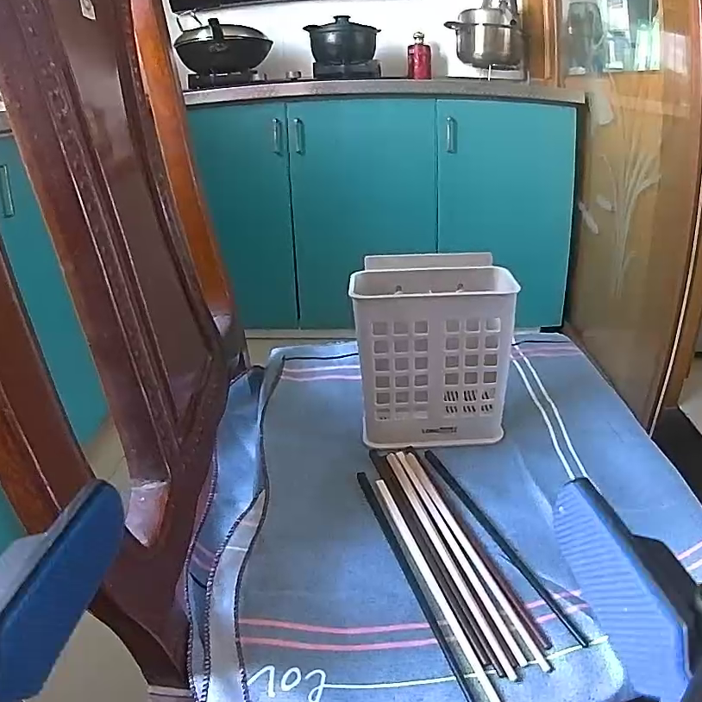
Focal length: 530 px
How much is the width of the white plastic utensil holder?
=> 13.0 centimetres
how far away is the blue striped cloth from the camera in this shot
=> 33.5 centimetres
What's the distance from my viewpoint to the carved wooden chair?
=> 24.9 centimetres
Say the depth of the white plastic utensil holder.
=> 43.9 centimetres
